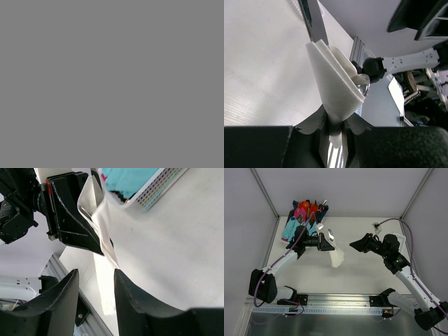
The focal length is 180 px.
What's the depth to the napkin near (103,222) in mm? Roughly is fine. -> 231
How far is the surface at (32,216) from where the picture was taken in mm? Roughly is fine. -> 329
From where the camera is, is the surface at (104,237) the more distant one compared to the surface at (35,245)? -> no
